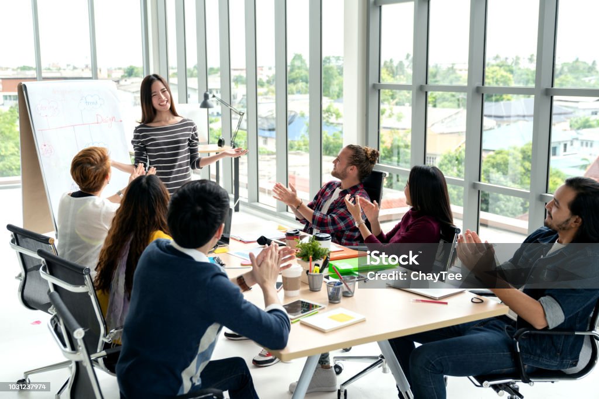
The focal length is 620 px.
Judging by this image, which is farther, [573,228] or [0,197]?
[0,197]

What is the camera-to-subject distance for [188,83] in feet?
29.6

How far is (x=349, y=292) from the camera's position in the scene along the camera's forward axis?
254cm

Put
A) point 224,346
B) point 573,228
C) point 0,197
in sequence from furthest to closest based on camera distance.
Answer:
point 0,197, point 224,346, point 573,228

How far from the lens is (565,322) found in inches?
93.4

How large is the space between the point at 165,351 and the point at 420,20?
3.88 m

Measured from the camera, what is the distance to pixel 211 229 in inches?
78.1

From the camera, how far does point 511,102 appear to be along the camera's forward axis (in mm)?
4387

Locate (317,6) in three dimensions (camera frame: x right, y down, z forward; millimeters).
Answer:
(179, -1878, 6008)

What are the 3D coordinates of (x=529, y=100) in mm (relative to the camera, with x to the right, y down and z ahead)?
(1581, -683, 4254)

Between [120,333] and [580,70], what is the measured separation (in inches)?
125

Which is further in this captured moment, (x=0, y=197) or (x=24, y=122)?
(x=0, y=197)

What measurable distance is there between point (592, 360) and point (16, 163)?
885cm

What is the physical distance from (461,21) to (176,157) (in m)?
2.37

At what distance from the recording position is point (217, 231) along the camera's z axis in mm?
2021

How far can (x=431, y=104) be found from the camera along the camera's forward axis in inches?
200

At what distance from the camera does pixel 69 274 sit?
2408 mm

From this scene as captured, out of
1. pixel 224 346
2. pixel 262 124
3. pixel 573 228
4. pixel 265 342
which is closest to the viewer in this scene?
pixel 265 342

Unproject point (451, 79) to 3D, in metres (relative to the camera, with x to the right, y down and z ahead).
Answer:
(1.19, -0.94, 4.83)

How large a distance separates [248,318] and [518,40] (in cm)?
325

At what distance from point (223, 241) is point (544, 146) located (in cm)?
227

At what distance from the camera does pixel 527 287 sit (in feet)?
8.04
